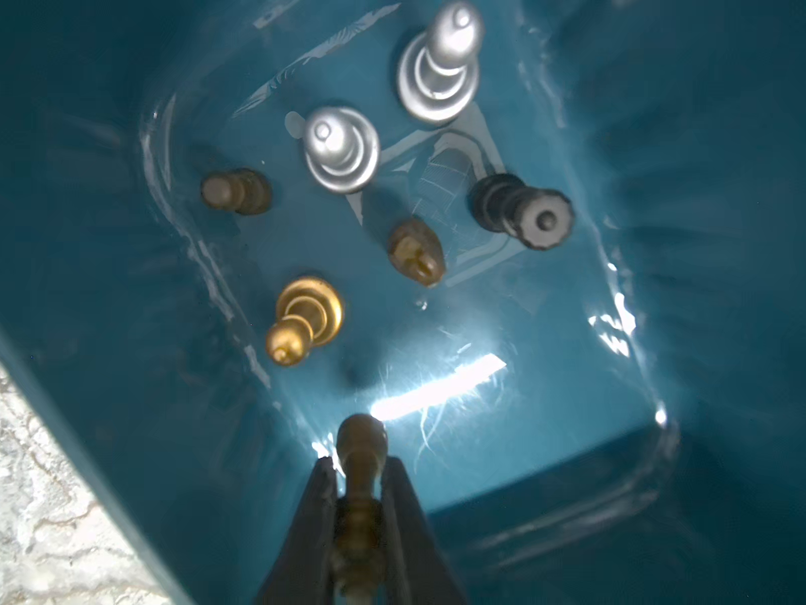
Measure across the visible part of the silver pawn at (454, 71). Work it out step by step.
Real span: about 2.3 cm
Edges: (416, 37), (476, 90)
Apparent span = sqrt((476 - 416)^2 + (90 - 37)^2) = 80 px
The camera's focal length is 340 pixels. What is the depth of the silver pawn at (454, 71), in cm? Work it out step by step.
Depth = focal length * real span / apparent span = 340 * 2.3 / 80 = 9.8 cm
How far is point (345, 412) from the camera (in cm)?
13.6
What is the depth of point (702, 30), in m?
0.065
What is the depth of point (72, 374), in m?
0.079
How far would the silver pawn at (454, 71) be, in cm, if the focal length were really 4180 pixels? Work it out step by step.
Depth = focal length * real span / apparent span = 4180 * 2.3 / 80 = 120.2 cm
